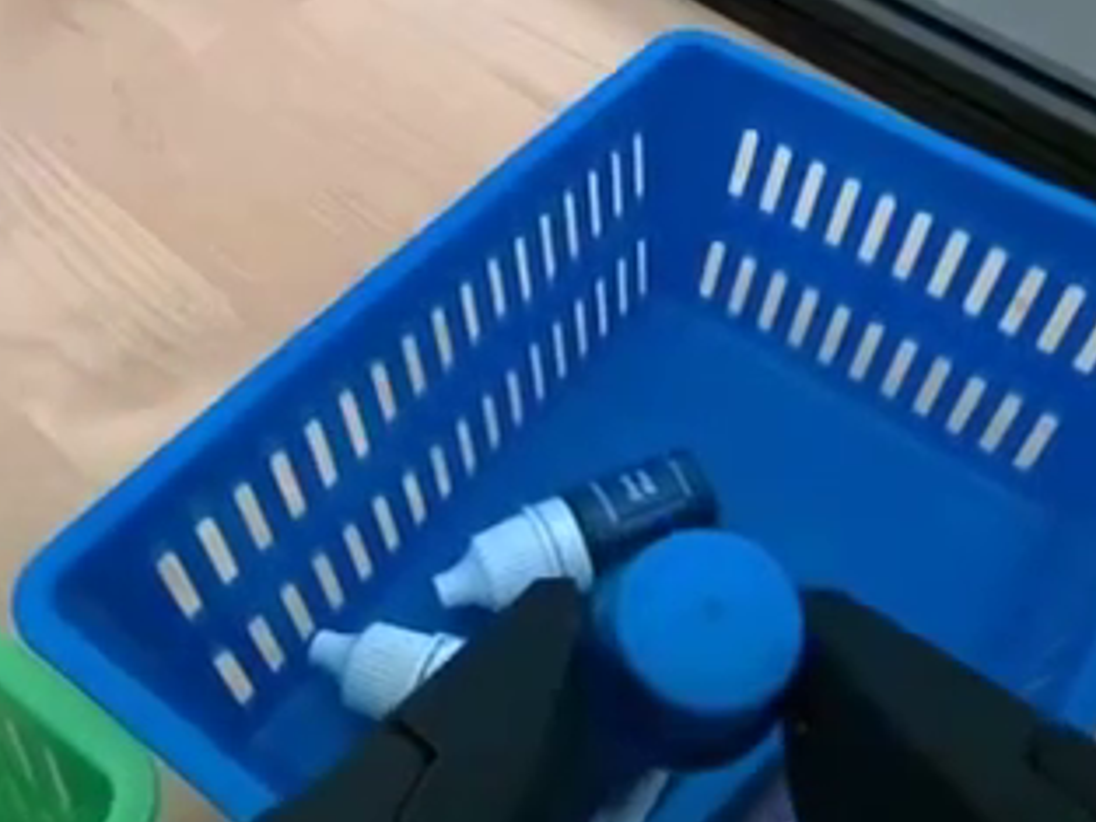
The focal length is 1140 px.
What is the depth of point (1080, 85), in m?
0.267
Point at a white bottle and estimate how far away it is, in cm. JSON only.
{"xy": [386, 655], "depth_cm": 17.4}
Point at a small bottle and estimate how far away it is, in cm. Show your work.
Location: (572, 533)
Endpoints: (438, 596), (707, 486)
Size in the image = √((707 − 438)² + (596 − 486)²) = 291 px
Real size ≈ 4.9 cm
Depth = focal length × real size ÷ size in the image = 1140 × 4.9 ÷ 291 = 19.2 cm
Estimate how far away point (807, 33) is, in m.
0.297
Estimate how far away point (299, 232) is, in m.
0.253
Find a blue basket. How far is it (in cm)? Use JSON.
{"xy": [751, 281], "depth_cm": 22.7}
